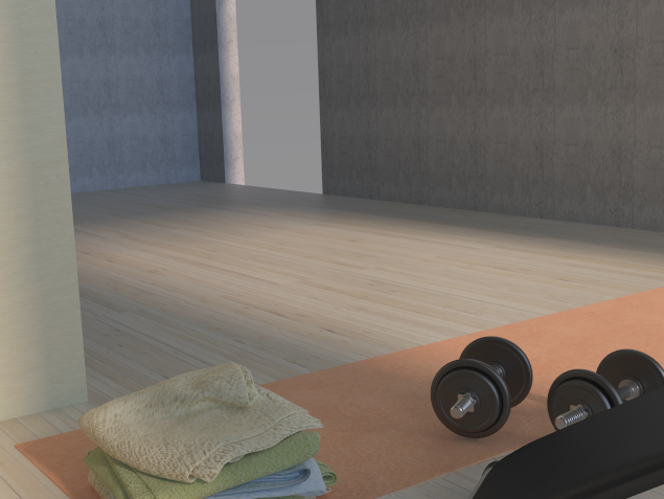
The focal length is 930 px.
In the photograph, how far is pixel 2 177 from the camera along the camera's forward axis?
7.04ft

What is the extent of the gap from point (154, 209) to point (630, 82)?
3.19 metres

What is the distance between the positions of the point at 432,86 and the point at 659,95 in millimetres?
1589

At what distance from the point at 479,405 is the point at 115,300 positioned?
1.91 m

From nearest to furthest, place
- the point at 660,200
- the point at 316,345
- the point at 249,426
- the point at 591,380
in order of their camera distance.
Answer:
the point at 249,426 < the point at 591,380 < the point at 316,345 < the point at 660,200

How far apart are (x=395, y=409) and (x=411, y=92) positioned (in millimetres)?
4009

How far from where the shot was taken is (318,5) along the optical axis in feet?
21.8

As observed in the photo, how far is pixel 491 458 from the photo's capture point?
6.30ft

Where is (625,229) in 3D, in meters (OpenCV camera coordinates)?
(1.47, -0.10, 4.76)

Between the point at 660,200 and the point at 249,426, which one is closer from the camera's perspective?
the point at 249,426

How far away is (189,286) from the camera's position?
3730 mm

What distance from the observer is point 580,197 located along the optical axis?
501 cm

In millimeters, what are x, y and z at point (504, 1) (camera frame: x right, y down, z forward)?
(961, -1386, 5256)

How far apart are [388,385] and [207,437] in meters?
0.88

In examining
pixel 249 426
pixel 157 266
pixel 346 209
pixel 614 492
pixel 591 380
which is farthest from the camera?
pixel 346 209

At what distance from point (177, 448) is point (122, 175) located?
21.7 ft

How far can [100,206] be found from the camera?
6614 mm

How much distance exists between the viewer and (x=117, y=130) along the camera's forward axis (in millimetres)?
7849

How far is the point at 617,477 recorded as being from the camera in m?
1.24

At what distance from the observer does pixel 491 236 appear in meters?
4.68

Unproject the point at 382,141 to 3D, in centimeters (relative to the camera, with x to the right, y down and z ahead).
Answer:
(33, -72, 626)

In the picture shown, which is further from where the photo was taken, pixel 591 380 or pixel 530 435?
pixel 530 435

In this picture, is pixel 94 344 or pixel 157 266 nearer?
pixel 94 344
